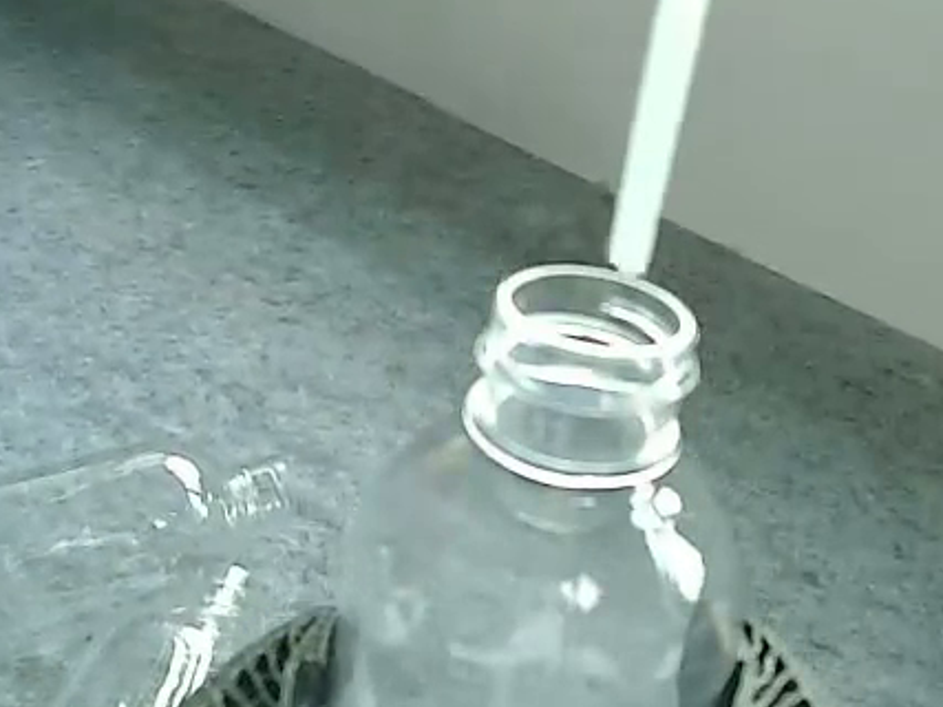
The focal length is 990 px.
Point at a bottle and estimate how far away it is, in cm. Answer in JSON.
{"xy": [539, 560], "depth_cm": 10.1}
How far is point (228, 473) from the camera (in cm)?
29.5
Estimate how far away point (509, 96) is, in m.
0.533
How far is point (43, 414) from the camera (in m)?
0.297
